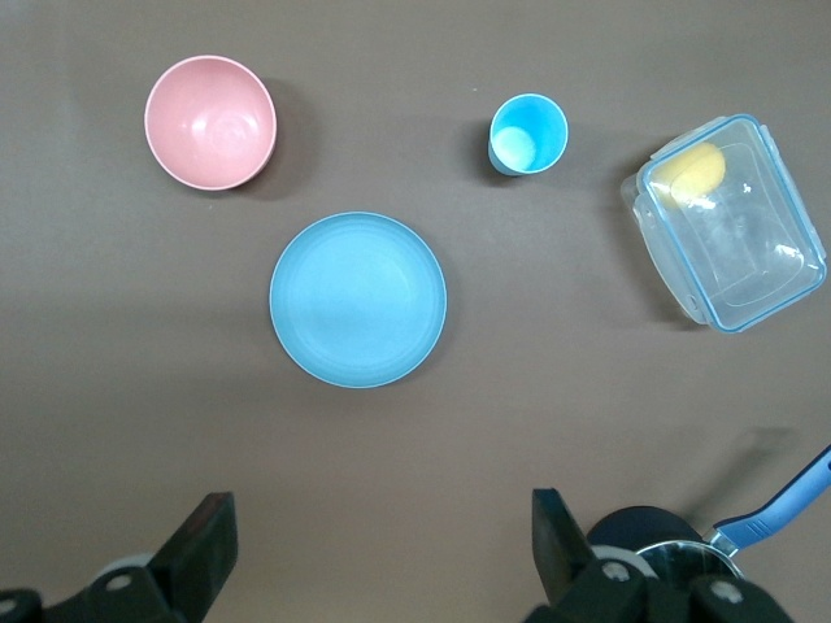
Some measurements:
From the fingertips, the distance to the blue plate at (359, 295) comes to 43.3 cm.
